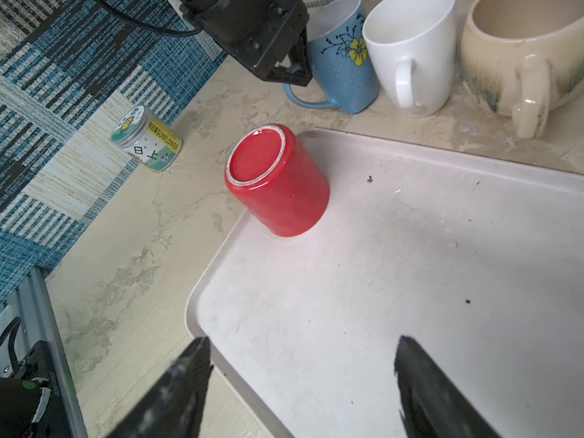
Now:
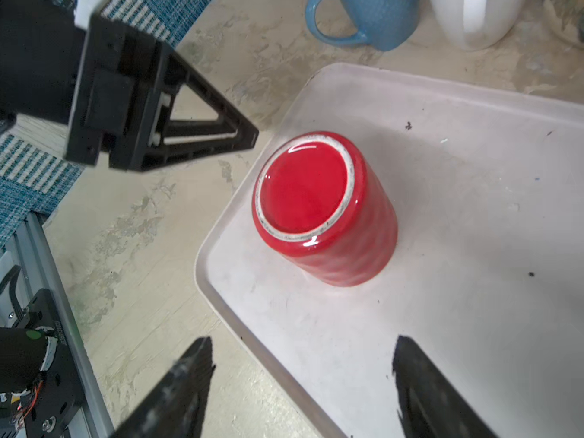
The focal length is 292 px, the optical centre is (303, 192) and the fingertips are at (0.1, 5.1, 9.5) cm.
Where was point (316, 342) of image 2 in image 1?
[291, 375]
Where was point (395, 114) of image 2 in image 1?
[359, 170]
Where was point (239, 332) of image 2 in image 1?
[223, 369]
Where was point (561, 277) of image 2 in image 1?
[490, 302]
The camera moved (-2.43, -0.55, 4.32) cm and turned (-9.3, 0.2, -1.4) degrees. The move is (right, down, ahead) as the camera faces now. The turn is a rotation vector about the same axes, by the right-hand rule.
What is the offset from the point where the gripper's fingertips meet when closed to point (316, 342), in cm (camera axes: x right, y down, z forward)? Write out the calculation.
Same point in image 1: (291, 375)
Lens distortion: small
Without the rotation = (291, 375) rotated by (9.3, -0.2, 1.4) degrees = (287, 314)
Parallax in x = 287 - 316 = -29 px
Pixels from centre = 287 - 303 = -16 px
Depth = (focal length · move right - pixels from centre · move ahead) / parallax = (292 · (-2.43) - (-16) · 4.32) / (-29) = (-709.56 - (-69.12)) / (-29) = -640.44 / (-29) = 22.1 cm
Right of the camera ≈ 1.0 cm
Down from the camera ≈ 10.6 cm
From the fingertips = (right, down, depth) - fingertips = (1.0, 10.6, 22.1) - (0.1, 5.1, 9.5) = (0.9, 5.5, 12.6) cm
Is that point where the fingertips would close? no
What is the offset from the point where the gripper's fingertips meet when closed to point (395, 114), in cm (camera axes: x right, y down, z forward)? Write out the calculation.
Same point in image 1: (359, 170)
Lens distortion: small
Without the rotation = (359, 170) rotated by (9.3, -0.2, 1.4) degrees = (360, 123)
Parallax in x = 360 - 395 = -35 px
Pixels from centre = 360 - 303 = 57 px
Depth = (focal length · move right - pixels from centre · move ahead) / parallax = (292 · (-2.43) - 57 · 4.32) / (-35) = (-709.56 - 246.24) / (-35) = -955.8 / (-35) = 27.3 cm
Right of the camera ≈ 8.7 cm
Down from the camera ≈ -6.8 cm
From the fingertips = (right, down, depth) - fingertips = (8.7, -6.8, 27.3) - (0.1, 5.1, 9.5) = (8.6, -11.9, 17.8) cm
Is that point where the fingertips would close? no
